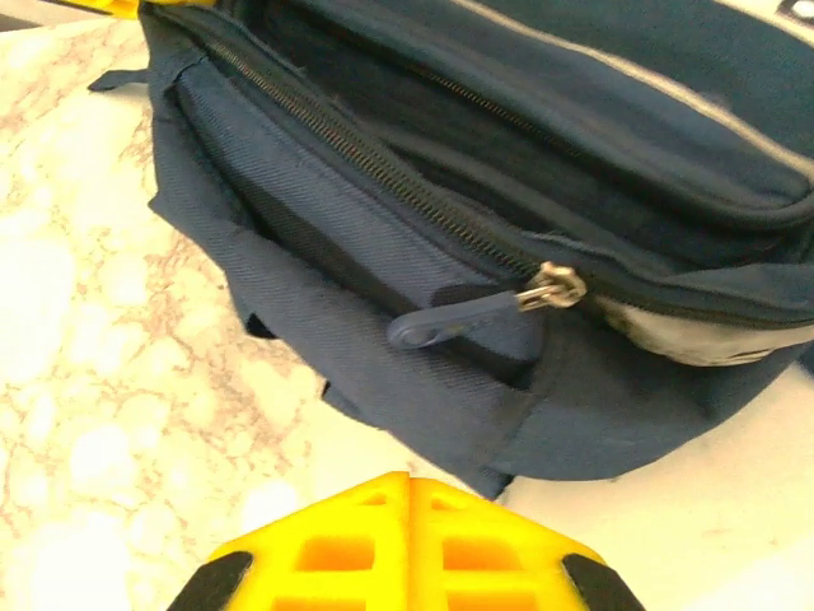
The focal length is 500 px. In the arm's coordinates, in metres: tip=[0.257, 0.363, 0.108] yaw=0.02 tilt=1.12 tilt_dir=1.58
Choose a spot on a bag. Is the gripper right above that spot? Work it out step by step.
Bag: pixel (383, 217)
Where the gripper would land: (404, 597)
Gap right in the picture ≈ -0.007 m
Gap up in the picture ≈ 0.064 m
Picture right, in the arm's axes = (cos(yaw), sin(yaw)) = (cos(0.02), sin(0.02)) = (1.000, 0.020)
Picture up, in the arm's axes = (-sin(yaw), cos(yaw)) = (-0.020, 1.000)
Move = gap right × picture right + gap up × picture up = -0.007 × (1.000, 0.020) + 0.064 × (-0.020, 1.000) = (-0.008, 0.064) m
Target = tip + move = (0.257, 0.363) + (-0.008, 0.064) = (0.249, 0.427) m
Length of the move = √((-0.008)² + 0.064²) = 0.064 m
Lined up (within 0.02 m)? 0.064 ≥ 0.02, so no
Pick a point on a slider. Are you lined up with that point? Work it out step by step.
Slider: pixel (552, 287)
Where the gripper would land: (404, 597)
Gap right in the picture ≈ 0.032 m
Gap up in the picture ≈ 0.044 m
Picture right, in the arm's axes = (cos(yaw), sin(yaw)) = (cos(0.02), sin(0.02)) = (1.000, 0.020)
Picture up, in the arm's axes = (-sin(yaw), cos(yaw)) = (-0.020, 1.000)
Move = gap right × picture right + gap up × picture up = 0.032 × (1.000, 0.020) + 0.044 × (-0.020, 1.000) = (0.031, 0.045) m
Target = tip + move = (0.257, 0.363) + (0.031, 0.045) = (0.288, 0.408) m
Length of the move = √(0.031² + 0.045²) = 0.055 m
Lined up (within 0.02 m)? 0.055 ≥ 0.02, so no
